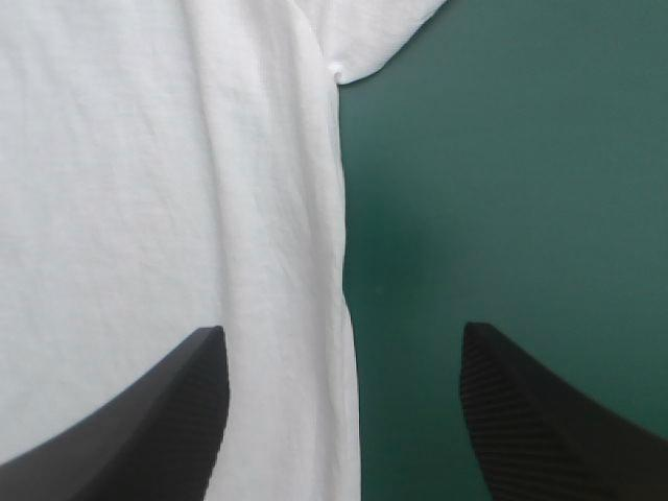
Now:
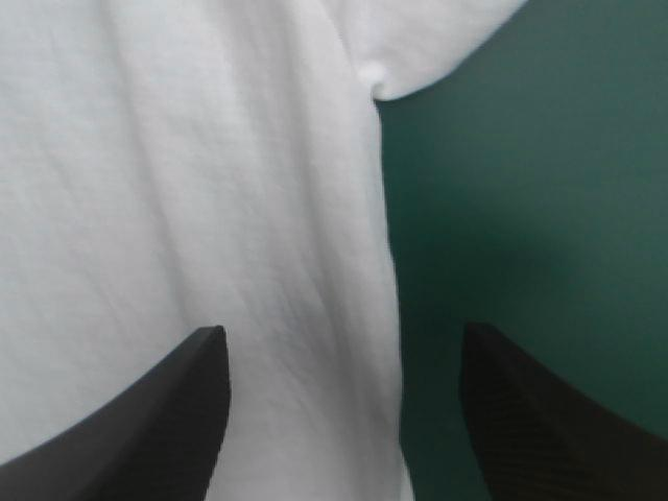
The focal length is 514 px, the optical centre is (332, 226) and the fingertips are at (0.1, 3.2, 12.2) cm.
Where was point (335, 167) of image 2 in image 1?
[314, 133]
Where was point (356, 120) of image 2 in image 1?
[325, 96]
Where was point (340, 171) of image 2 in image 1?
[316, 137]
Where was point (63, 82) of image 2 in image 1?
[156, 71]
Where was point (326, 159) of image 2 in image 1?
[309, 126]
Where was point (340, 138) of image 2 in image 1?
[316, 109]
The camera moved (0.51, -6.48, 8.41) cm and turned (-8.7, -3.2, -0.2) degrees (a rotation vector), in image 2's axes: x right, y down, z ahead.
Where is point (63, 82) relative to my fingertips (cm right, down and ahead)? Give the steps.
In image 1: (156, 71)
Lens distortion: small
With the camera's turn undone = (156, 71) rotated by (8.7, 3.2, 0.2) degrees = (179, -16)
Parallax in x = 179 - 63 = 116 px
Pixels from centre = 179 - 332 = -153 px
Depth = (focal length * move right - pixels from centre * move ahead) / parallax = (514 * 0.51 - (-153) * 8.41) / 116 = (262.14 - (-1286.73)) / 116 = 1548.87 / 116 = 13.4 cm
Right of the camera = (x - centre x) * depth / focal length = (63 - 332) * 13.4 / 514 = -7.0 cm
Down from the camera = (y - centre y) * depth / focal length = (82 - 226) * 13.4 / 514 = -3.8 cm
From the fingertips = (right, down, depth) - fingertips = (-7.0, -3.8, 13.4) - (0.1, 3.2, 12.2) = (-7.1, -7.0, 1.2) cm
Between the fingers? no
